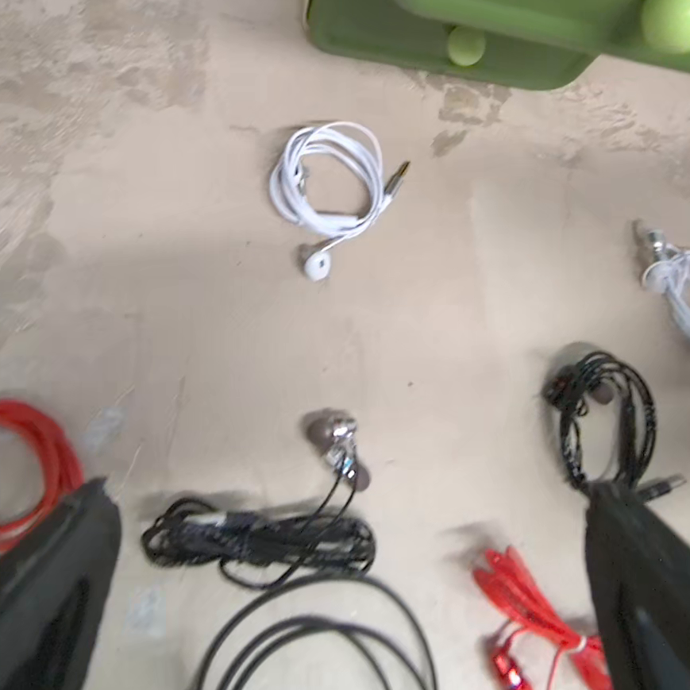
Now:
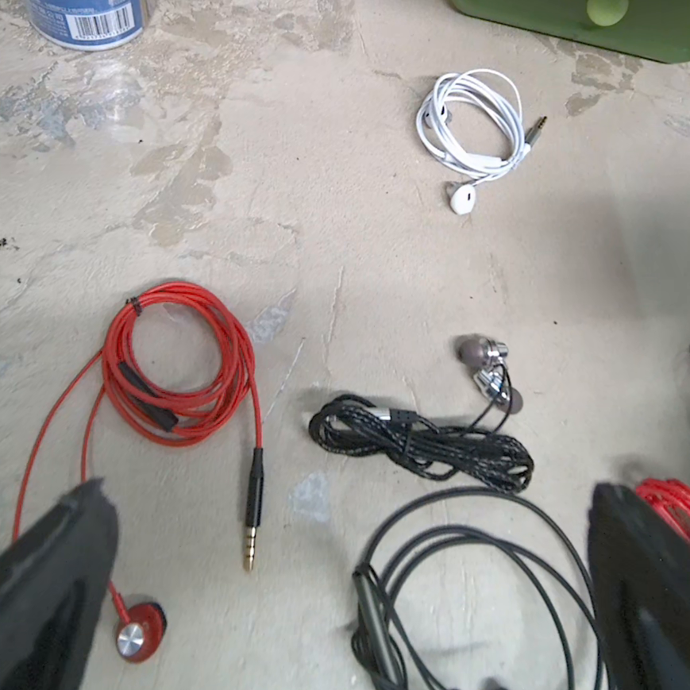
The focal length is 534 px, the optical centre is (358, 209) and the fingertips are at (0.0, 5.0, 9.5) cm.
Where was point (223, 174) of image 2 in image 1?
[54, 263]
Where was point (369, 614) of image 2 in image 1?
out of view
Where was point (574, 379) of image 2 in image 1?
[426, 442]
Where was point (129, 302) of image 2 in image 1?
out of view
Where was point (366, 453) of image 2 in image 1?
[202, 562]
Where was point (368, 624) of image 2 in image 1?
out of view
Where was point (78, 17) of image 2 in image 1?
out of view
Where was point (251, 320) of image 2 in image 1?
[83, 428]
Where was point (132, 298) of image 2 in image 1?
out of view
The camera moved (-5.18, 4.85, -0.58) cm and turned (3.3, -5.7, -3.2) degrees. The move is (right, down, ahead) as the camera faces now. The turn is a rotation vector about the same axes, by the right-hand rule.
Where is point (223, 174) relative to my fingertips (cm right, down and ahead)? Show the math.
Same point in image 1: (54, 263)
Lens distortion: small
With the camera's turn undone = (54, 263) rotated by (-3.3, 5.7, 3.2) degrees = (116, 276)
Parallax in x = 116 − 223 = -107 px
Pixels from centre = 116 − 358 = -242 px
Depth = (focal length × move right − pixels from centre × move ahead) / parallax = (534 × (-5.18) − (-242) × (-0.58)) / (-107) = (-2766.12 − 140.36) / (-107) = -2906.48 / (-107) = 27.2 cm
Right of the camera = (x − centre x) × depth / focal length = (223 − 358) × 27.2 / 534 = -6.9 cm
Down from the camera = (y − centre y) × depth / focal length = (174 − 209) × 27.2 / 534 = -1.8 cm
From the fingertips = (right, down, depth) − fingertips = (-6.9, -1.8, 27.2) − (0.0, 5.0, 9.5) = (-6.9, -6.8, 17.7) cm
Between the fingers? no
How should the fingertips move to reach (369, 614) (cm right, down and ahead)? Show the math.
Same point in image 1: out of view, so can't triangulate
Depth ≈ 18.7 cm
Right of the camera ≈ 0.4 cm
Down from the camera ≈ 13.3 cm
From the fingertips = (right, down, depth) − fingertips = (0.4, 13.3, 18.7) − (0.0, 5.0, 9.5) = (0.4, 8.3, 9.2) cm
Between the fingers? no
